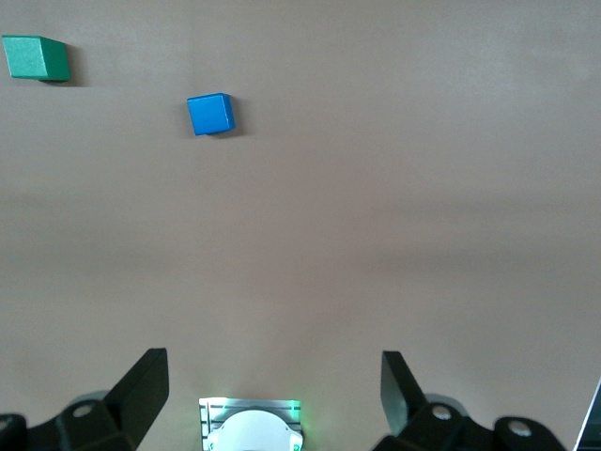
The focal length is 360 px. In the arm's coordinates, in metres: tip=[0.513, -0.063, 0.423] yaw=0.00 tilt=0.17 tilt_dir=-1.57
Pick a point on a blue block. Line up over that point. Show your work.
Blue block: pixel (211, 113)
Going straight down, the gripper lands at: (292, 188)
Offset right in the picture ≈ -0.107 m
Offset up in the picture ≈ 0.114 m
Picture right, in the arm's axes = (cos(yaw), sin(yaw)) = (cos(0.00), sin(0.00)) = (1.000, 0.000)
Picture up, in the arm's axes = (-sin(yaw), cos(yaw)) = (0.000, 1.000)
Move = offset right × picture right + offset up × picture up = -0.107 × (1.000, 0.000) + 0.114 × (0.000, 1.000) = (-0.107, 0.114) m
Goal = tip + move = (0.513, -0.063) + (-0.107, 0.114) = (0.406, 0.051) m
Distance to move = √((-0.107)² + 0.114²) = 0.156 m
Already lined up (within 0.02 m)? 0.156 ≥ 0.02, so no
